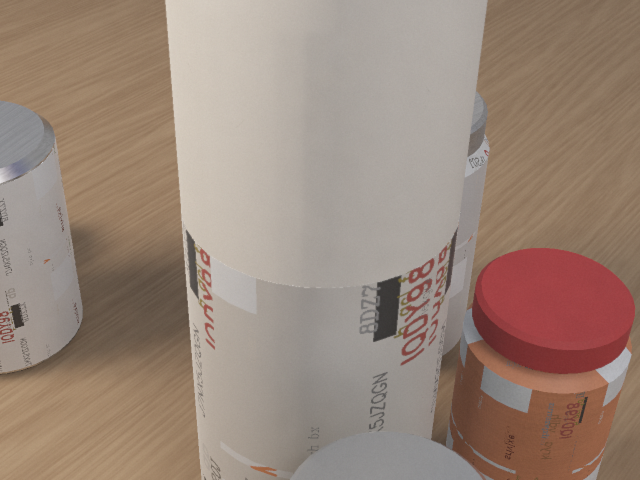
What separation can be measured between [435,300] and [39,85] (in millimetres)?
472

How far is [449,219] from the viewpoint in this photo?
0.955 ft

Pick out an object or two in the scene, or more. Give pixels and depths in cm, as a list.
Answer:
- jar (540, 366): 34.0 cm

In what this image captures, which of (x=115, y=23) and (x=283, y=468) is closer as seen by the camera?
(x=283, y=468)

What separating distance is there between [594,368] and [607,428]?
40 millimetres

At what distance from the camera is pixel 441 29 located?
243 mm

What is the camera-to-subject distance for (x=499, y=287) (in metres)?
0.357

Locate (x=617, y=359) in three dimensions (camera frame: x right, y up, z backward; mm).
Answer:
(106, -42, -352)

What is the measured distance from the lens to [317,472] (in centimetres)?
27.6

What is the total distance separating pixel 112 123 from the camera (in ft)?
2.152

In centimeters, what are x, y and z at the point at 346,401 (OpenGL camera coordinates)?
(0.8, -5.0, -30.7)

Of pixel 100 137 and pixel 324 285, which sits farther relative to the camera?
pixel 100 137

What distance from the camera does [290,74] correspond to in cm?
24.0

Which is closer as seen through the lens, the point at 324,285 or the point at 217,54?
the point at 217,54

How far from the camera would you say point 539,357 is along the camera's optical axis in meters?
0.338

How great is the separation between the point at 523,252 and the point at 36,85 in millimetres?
439

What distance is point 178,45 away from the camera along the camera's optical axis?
0.853 ft

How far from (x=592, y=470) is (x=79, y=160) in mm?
375
